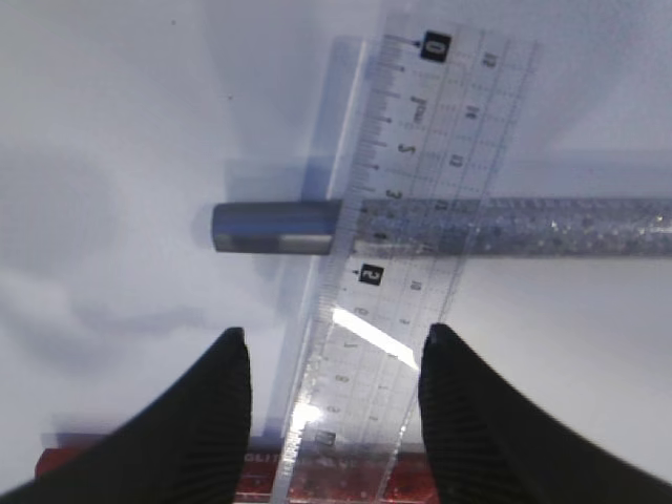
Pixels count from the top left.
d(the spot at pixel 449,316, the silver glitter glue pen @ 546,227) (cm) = 3.7
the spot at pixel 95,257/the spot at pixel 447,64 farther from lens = spot at pixel 95,257
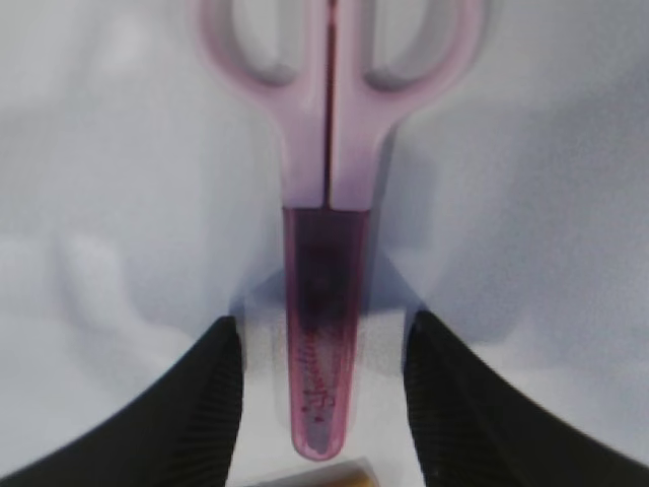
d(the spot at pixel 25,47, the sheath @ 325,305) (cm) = 8.1
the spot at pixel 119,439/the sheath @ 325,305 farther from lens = sheath @ 325,305
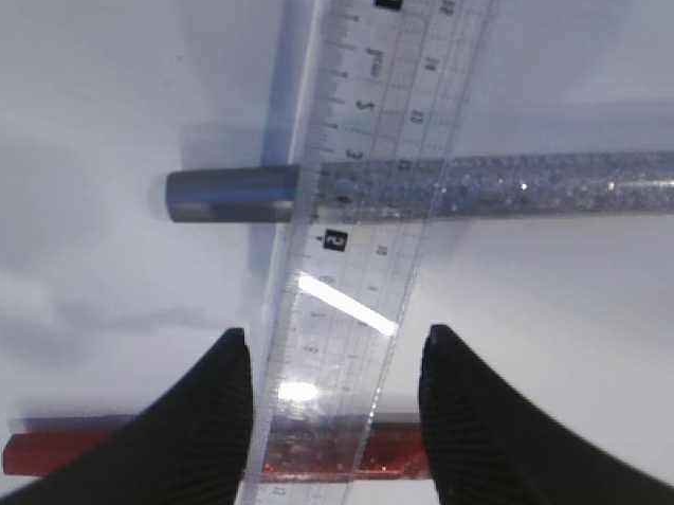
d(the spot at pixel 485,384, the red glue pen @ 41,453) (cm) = 13.2
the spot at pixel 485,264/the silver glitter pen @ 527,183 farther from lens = spot at pixel 485,264
